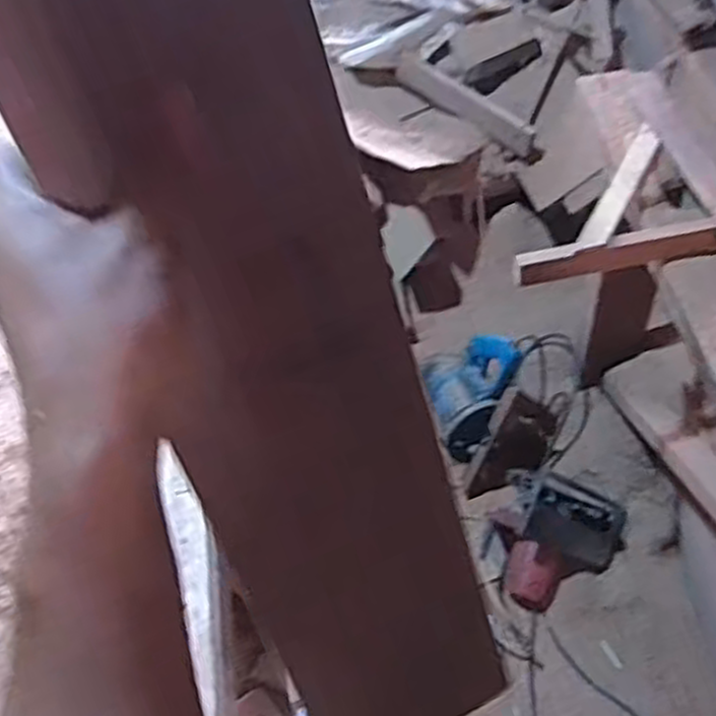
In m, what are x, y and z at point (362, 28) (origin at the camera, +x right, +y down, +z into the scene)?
(0.016, -0.675, 1.771)

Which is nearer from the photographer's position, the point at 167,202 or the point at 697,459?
the point at 167,202

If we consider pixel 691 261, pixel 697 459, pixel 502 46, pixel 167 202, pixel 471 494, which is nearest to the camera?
pixel 167 202

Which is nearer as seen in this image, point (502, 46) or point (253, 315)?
point (253, 315)

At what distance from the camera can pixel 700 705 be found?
48.76 inches

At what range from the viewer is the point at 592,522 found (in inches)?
58.38

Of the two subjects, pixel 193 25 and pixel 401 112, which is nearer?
pixel 193 25

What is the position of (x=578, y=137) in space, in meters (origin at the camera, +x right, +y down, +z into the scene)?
(0.441, -0.435, 1.630)

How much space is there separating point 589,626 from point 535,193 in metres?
0.87

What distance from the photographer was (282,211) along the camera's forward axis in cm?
36.8

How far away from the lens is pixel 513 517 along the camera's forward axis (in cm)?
141.8

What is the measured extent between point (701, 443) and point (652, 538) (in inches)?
12.77

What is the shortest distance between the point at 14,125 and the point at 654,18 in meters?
1.71

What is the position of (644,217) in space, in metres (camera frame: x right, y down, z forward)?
(0.394, -0.191, 1.105)

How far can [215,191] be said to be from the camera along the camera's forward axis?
1.185 ft

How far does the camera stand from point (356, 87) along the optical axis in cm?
173.9

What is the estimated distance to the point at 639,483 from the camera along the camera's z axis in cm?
152.0

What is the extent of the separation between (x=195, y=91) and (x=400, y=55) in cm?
152.6

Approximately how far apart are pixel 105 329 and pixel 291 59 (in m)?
0.14

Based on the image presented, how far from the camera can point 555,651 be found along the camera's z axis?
1410 mm

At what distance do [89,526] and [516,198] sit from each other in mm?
1504

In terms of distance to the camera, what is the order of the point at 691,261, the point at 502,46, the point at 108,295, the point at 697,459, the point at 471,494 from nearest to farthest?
1. the point at 108,295
2. the point at 691,261
3. the point at 697,459
4. the point at 471,494
5. the point at 502,46

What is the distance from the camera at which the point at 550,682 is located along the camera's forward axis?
137.7 centimetres
